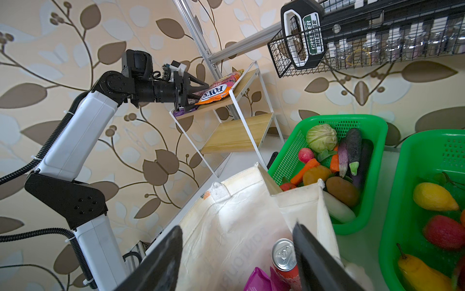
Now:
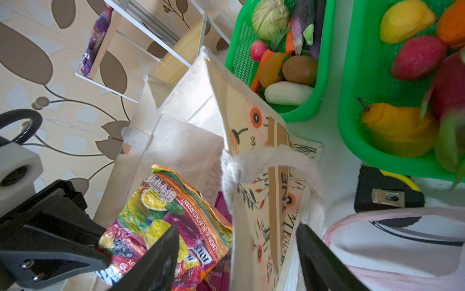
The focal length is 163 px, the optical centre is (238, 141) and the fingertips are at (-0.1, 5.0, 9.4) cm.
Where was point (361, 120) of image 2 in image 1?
[398, 263]
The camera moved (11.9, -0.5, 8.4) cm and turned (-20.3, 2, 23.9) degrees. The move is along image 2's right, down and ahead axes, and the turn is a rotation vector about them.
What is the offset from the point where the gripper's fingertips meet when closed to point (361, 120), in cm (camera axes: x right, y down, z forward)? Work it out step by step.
In image 1: (398, 263)
Lens distortion: small
With the camera's turn undone = (398, 263) rotated by (20.3, -2, -23.9) degrees = (391, 129)
Disparity in x = 391 - 361 = 30 px
Pixels from centre = 391 - 238 = 153 px
Depth = (focal length · move right - pixels from centre · move ahead) / disparity = (163 · 11.9 - 153 · 8.4) / 30 = (1939.7 - 1285.2) / 30 = 654.5 / 30 = 21.8 cm
Right of the camera ≈ 16.5 cm
Down from the camera ≈ -2.6 cm
Offset = (right, down, depth) - fingertips = (16.5, -2.6, 21.8) - (-0.1, 5.0, 9.4) = (16.6, -7.6, 12.4) cm
Between the fingers? no
